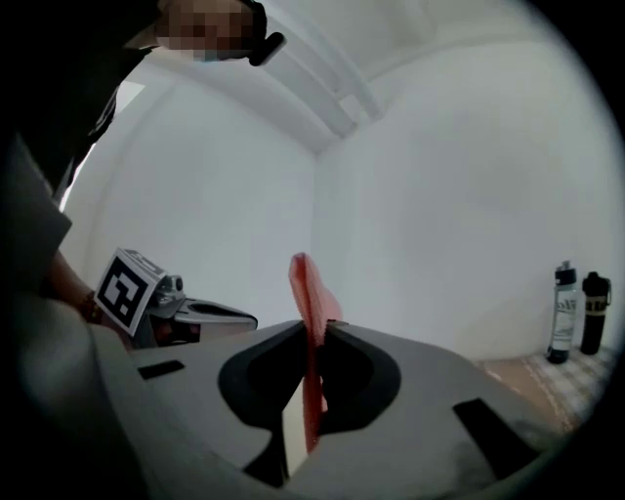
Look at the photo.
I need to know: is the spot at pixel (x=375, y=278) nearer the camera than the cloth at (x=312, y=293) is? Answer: No
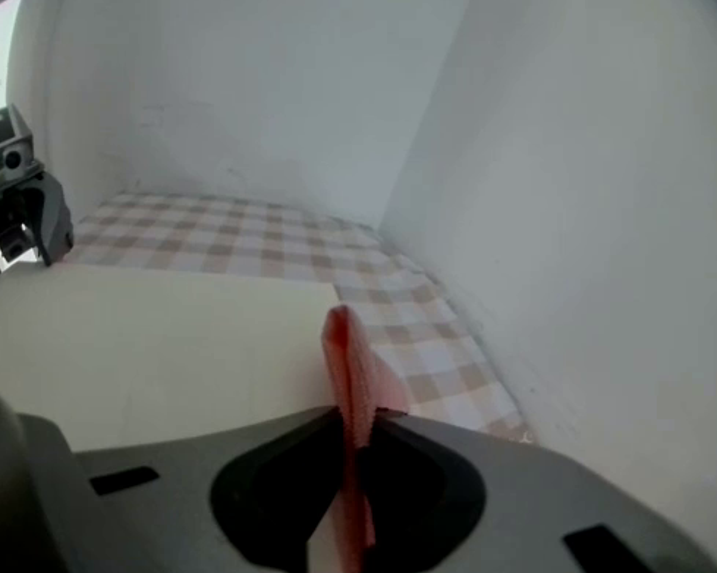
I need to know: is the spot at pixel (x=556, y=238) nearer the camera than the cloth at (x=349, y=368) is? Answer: No
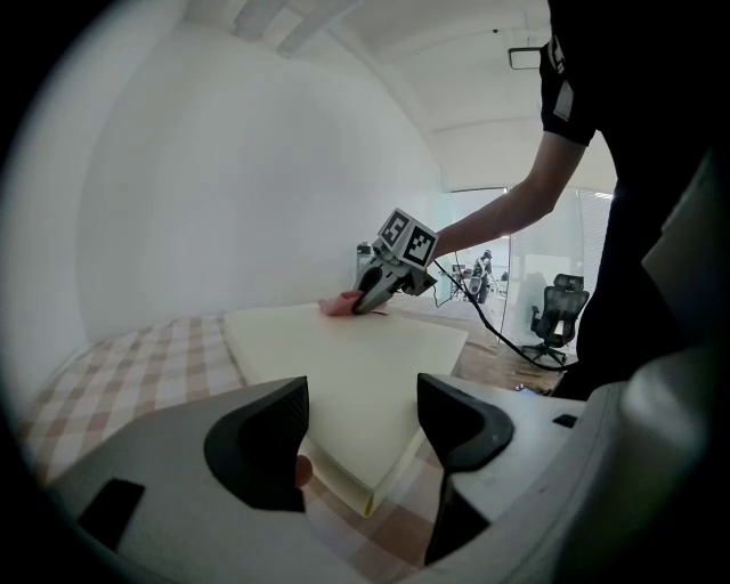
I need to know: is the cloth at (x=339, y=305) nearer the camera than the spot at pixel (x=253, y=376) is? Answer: No
